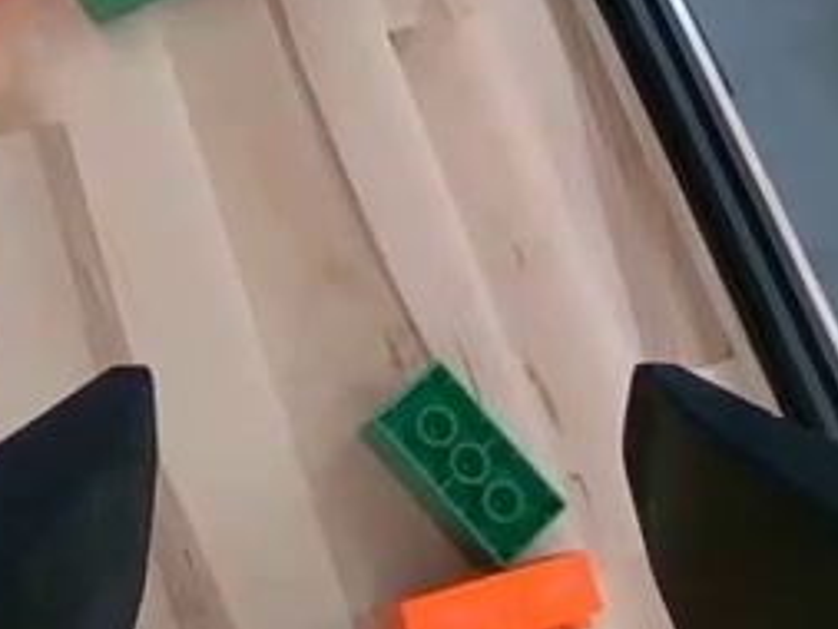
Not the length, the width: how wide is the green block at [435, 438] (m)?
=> It's about 0.04 metres across.
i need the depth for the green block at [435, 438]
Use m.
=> Estimated at 0.36 metres.
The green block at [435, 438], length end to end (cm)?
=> Maybe 6 centimetres.
